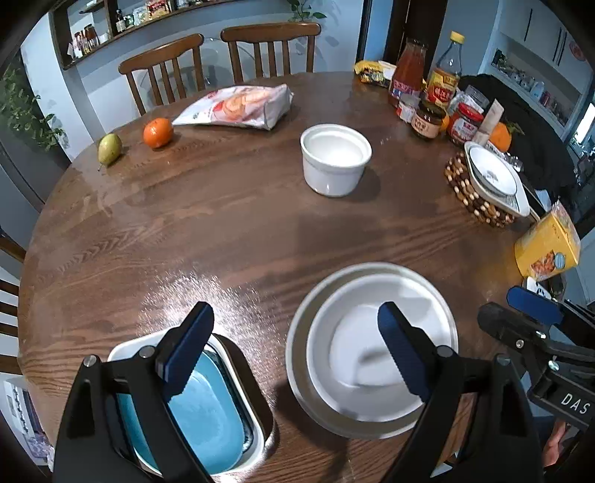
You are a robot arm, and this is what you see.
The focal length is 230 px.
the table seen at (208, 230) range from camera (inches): 10
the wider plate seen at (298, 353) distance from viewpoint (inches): 6
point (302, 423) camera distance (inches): 6
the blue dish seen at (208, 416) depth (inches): 6
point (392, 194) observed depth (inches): 12
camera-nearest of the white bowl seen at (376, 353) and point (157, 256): white bowl seen at (376, 353)
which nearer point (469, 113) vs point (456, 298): point (456, 298)
